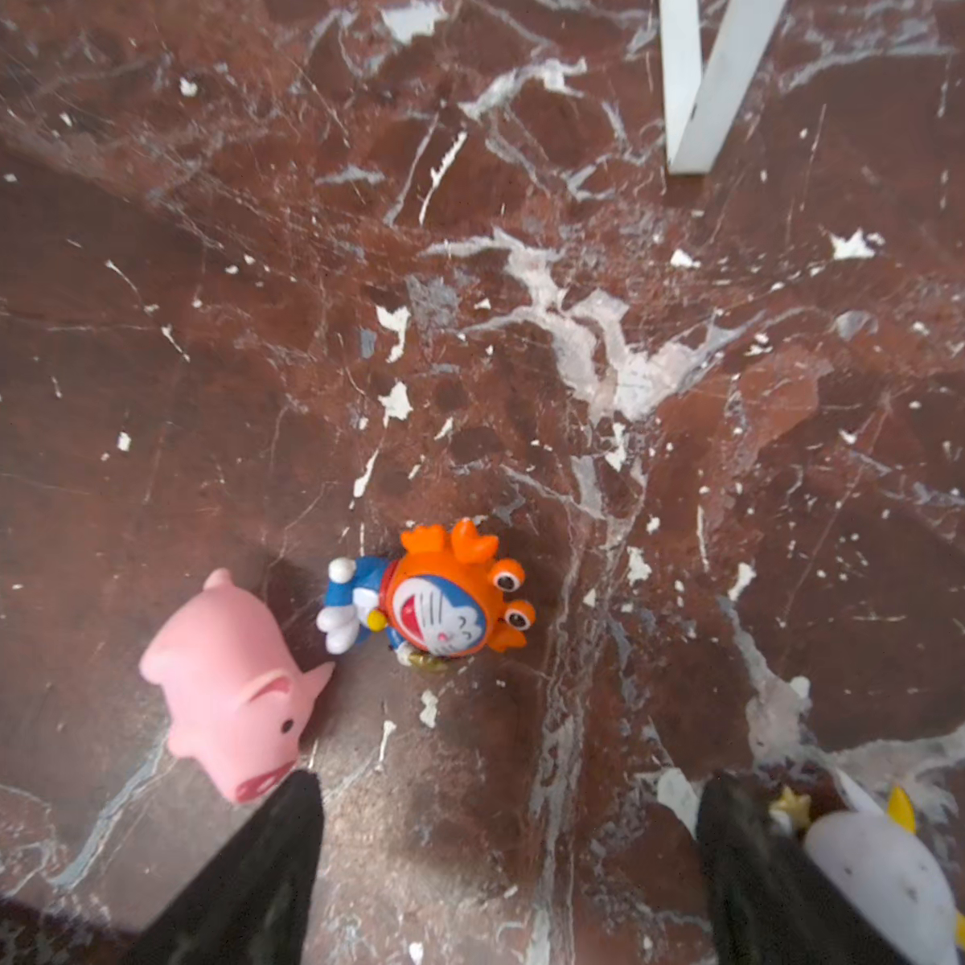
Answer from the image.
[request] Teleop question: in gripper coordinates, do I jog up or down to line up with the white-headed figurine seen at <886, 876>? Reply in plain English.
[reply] In the tool frame, the vertical direction toward the white-headed figurine seen at <886, 876> is down.
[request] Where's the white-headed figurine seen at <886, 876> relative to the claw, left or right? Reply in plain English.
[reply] To reach the white-headed figurine seen at <886, 876>, the hand has to go right.
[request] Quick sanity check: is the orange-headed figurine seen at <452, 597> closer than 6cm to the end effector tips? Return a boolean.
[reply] true
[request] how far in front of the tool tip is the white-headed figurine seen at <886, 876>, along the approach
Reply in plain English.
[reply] The along-axis distance from the fingertips to the white-headed figurine seen at <886, 876> works out to 0.5cm.
